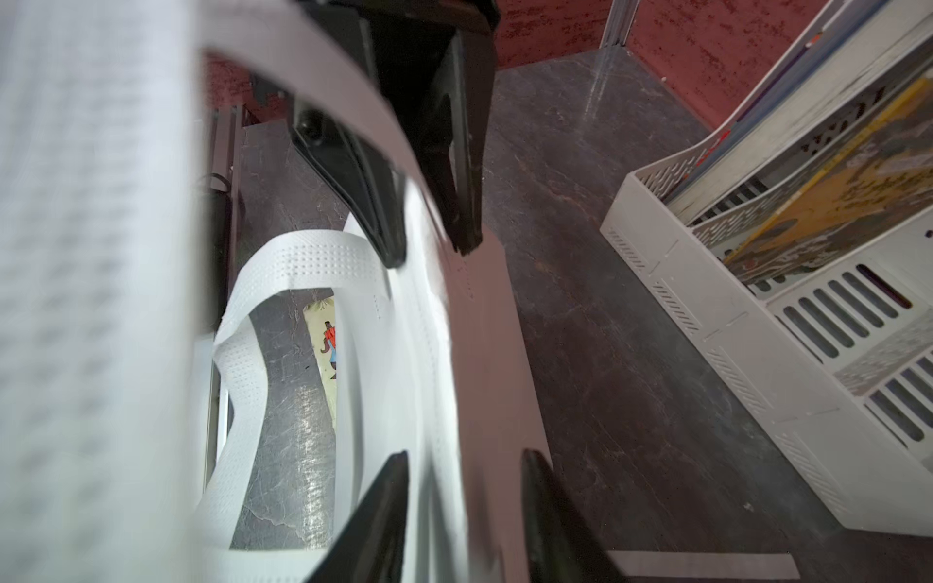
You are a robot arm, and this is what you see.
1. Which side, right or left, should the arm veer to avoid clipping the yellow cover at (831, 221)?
left
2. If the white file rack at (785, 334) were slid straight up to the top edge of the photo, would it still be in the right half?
yes
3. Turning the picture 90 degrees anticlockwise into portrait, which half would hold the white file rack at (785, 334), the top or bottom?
top
